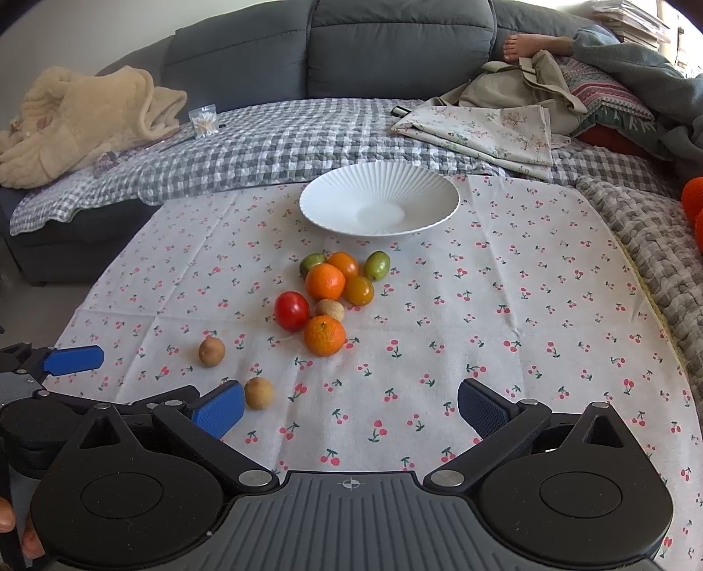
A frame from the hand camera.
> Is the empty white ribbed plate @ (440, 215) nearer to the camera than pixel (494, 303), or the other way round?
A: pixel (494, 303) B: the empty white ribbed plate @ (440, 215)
A
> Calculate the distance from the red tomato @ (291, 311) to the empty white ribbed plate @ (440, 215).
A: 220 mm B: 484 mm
A
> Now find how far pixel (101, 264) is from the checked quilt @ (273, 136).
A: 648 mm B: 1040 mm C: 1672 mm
A
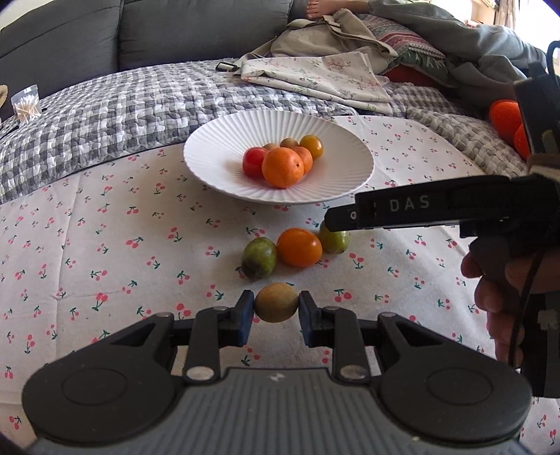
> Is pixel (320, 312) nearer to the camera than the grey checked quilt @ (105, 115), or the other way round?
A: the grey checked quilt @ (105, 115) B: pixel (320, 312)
B
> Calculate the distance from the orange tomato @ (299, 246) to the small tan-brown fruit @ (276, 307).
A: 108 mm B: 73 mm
B
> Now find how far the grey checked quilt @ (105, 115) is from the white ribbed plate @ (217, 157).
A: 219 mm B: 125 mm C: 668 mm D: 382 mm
A
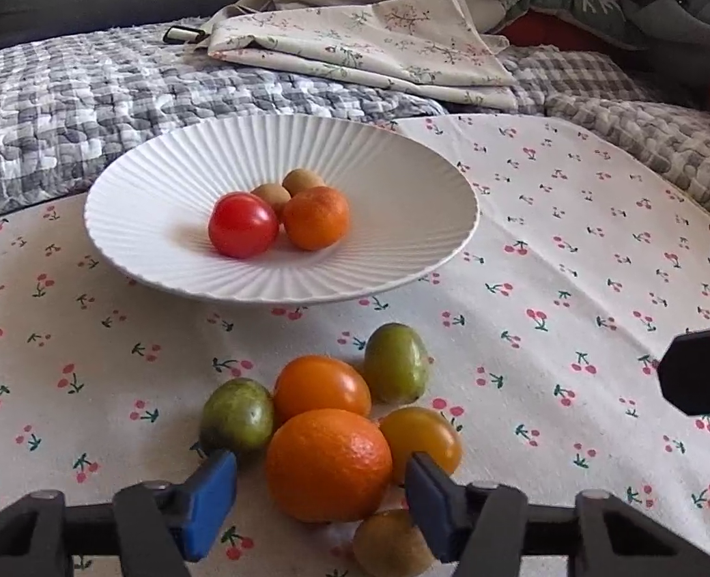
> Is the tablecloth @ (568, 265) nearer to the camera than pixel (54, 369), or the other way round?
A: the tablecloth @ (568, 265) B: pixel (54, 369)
B
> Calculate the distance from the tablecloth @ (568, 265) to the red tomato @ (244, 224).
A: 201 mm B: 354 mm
A
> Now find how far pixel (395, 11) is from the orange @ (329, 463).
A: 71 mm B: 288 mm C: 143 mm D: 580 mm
D
